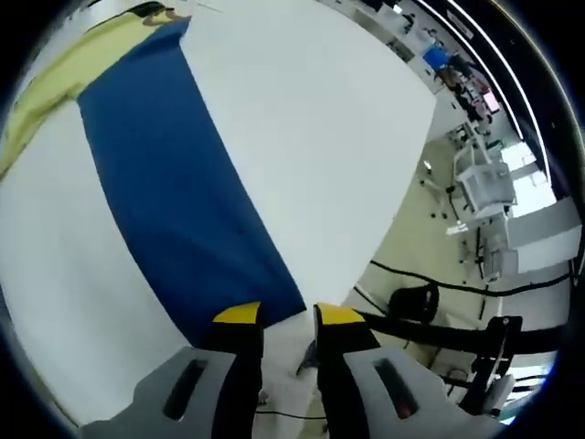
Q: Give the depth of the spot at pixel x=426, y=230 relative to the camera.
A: Approximately 143.8 centimetres.
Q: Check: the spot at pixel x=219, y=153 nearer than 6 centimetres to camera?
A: No
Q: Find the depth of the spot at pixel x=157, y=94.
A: Close to 11.9 centimetres.
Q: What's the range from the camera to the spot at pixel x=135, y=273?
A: Maybe 9.5 centimetres.
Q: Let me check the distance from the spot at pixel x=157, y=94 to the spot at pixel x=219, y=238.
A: Somewhere around 14.8 centimetres.
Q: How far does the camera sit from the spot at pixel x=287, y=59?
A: About 19.2 centimetres from the camera.
